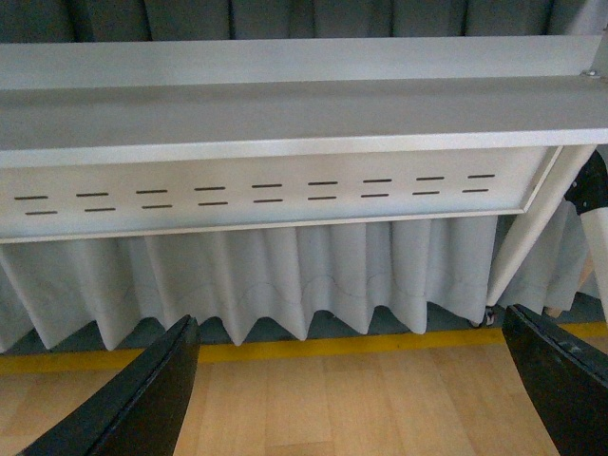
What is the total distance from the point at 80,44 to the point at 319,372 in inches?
25.95

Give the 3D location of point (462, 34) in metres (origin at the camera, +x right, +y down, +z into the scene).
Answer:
(0.236, -0.297, 0.561)

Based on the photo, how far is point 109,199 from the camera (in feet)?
1.97

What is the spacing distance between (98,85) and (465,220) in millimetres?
622

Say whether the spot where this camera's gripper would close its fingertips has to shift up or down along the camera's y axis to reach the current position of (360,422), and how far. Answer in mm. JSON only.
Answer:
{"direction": "down", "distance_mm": 322}

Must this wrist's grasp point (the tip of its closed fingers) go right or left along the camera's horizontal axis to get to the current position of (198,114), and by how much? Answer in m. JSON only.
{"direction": "left", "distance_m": 0.139}

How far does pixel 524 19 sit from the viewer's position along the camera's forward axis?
0.54 meters

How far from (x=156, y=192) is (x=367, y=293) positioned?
18.31 inches

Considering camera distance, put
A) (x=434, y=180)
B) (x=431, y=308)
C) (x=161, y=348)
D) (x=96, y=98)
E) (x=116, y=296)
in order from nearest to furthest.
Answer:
(x=161, y=348) < (x=96, y=98) < (x=434, y=180) < (x=116, y=296) < (x=431, y=308)

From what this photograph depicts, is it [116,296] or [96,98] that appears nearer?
[96,98]

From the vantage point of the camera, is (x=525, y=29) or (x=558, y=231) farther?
(x=558, y=231)

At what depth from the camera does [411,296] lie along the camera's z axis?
0.77m

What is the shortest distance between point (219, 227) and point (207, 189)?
81 millimetres

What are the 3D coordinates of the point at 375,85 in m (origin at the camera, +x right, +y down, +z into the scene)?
(0.097, -0.200, 0.515)

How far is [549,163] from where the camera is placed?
1.867 feet

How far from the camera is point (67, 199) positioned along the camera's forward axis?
59.5 centimetres

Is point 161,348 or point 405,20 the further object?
point 405,20

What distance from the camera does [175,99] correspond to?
1.603ft

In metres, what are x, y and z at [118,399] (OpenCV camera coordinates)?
(-0.034, 0.031, 0.069)

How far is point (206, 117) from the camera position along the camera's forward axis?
45.4 centimetres

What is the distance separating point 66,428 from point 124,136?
0.42 metres

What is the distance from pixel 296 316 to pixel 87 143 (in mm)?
506

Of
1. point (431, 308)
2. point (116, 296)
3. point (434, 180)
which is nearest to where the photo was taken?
point (434, 180)

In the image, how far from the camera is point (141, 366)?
78 mm

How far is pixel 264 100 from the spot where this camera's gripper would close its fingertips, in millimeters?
436

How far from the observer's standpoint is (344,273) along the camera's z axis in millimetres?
750

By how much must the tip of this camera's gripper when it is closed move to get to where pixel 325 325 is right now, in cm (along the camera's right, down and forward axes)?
(3.7, 17.7, 71.2)
